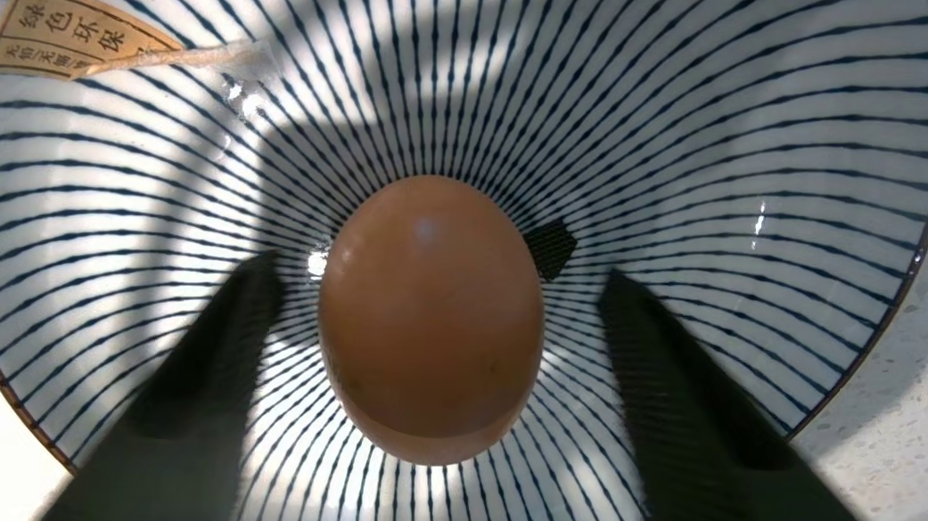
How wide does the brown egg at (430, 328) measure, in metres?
Looks like 0.041 metres.

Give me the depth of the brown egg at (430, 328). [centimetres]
Around 9.8 centimetres.

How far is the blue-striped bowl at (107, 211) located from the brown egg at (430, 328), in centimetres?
It's about 6.8 centimetres.

